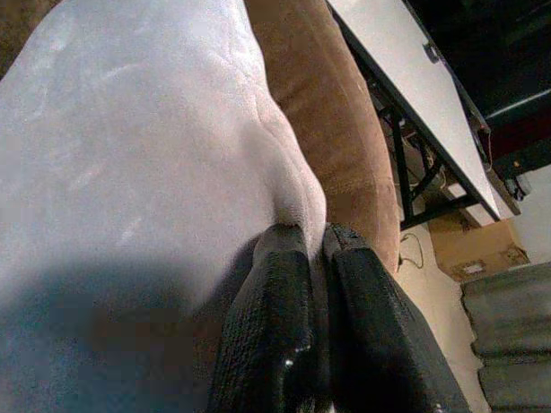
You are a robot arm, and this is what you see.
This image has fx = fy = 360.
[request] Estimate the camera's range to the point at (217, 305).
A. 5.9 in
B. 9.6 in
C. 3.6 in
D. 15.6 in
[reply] C
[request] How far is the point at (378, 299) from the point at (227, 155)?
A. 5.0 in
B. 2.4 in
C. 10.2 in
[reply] B
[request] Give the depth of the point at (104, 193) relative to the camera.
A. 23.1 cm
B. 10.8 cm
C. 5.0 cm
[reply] B
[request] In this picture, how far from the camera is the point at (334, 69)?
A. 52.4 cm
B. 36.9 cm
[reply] A
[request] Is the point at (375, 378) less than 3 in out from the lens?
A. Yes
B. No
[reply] A
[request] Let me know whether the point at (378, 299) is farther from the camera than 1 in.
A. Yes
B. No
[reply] A
